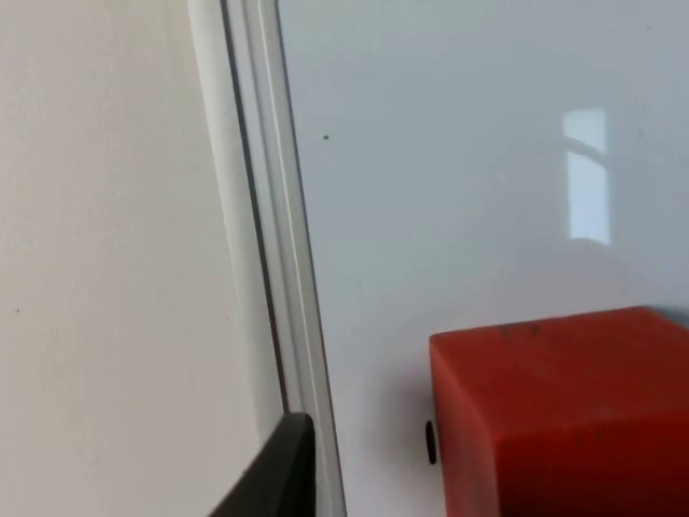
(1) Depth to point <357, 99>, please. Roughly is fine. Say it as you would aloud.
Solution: Fifteen centimetres
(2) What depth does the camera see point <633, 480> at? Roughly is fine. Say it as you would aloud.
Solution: Eleven centimetres
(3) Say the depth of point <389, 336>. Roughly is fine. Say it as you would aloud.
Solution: Sixteen centimetres
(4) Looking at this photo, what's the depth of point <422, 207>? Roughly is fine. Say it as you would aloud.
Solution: Sixteen centimetres
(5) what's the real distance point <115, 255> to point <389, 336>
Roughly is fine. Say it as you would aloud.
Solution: Seven centimetres
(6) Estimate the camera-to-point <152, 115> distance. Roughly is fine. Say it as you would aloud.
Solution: Fifteen centimetres
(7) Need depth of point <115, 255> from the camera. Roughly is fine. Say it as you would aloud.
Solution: Fifteen centimetres
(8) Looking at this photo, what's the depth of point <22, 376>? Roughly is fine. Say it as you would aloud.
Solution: Sixteen centimetres
